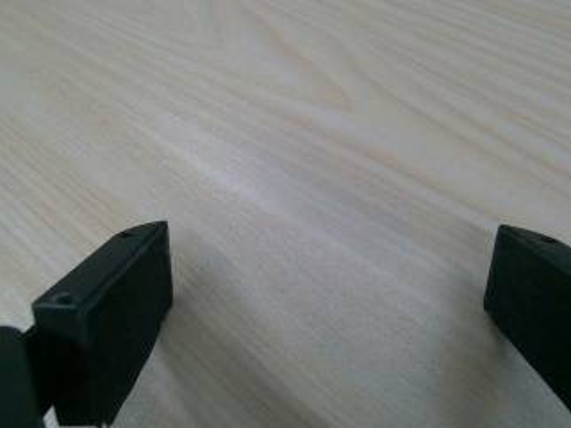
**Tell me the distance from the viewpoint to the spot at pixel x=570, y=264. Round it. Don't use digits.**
Seven centimetres

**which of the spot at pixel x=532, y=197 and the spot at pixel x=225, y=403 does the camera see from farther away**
The spot at pixel x=532, y=197

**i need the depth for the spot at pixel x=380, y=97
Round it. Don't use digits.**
Fourteen centimetres

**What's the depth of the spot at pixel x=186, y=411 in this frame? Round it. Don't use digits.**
Nine centimetres

